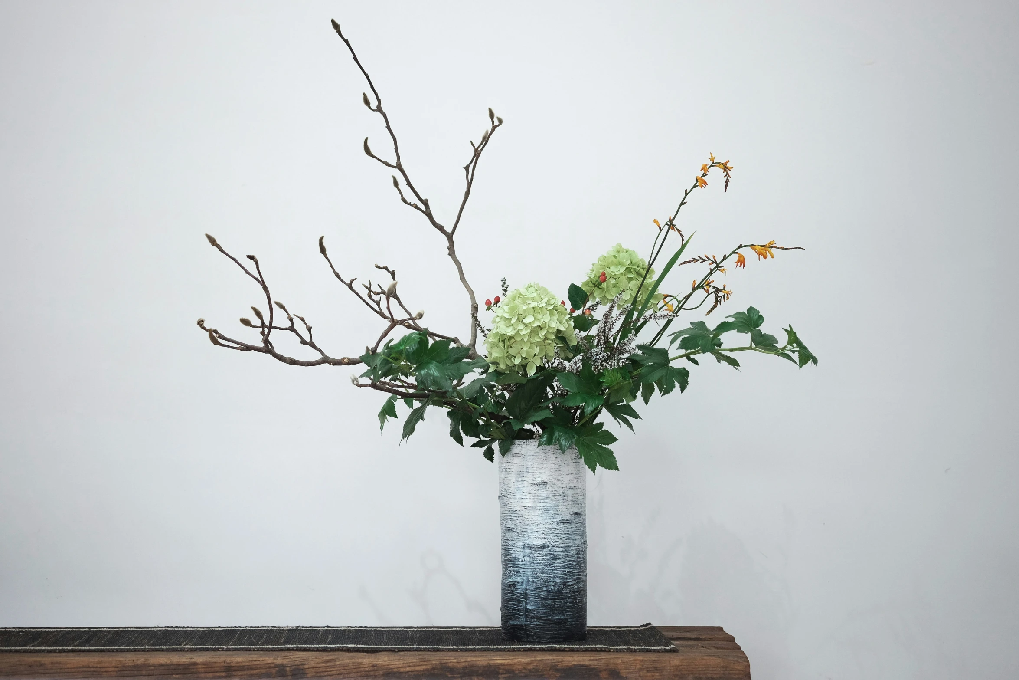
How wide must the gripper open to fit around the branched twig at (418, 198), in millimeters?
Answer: 182 millimeters, roughly.
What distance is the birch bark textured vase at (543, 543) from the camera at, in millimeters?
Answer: It's about 1415 millimeters away.
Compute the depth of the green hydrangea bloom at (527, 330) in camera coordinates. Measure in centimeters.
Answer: Its depth is about 134.4 centimeters.
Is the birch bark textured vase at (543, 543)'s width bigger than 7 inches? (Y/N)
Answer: N
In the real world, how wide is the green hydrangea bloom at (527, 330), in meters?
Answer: It measures about 0.119 meters.
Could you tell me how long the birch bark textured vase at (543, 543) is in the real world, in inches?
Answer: About 10.7 inches.
